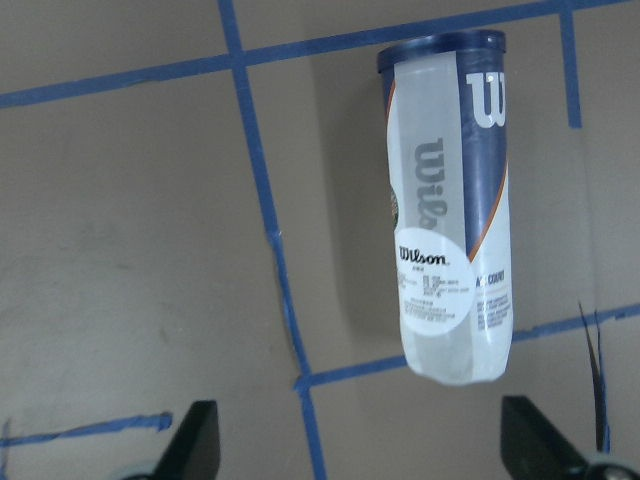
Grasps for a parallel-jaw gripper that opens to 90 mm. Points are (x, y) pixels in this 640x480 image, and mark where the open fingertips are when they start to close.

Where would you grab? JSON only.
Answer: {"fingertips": [[379, 223], [511, 208]]}

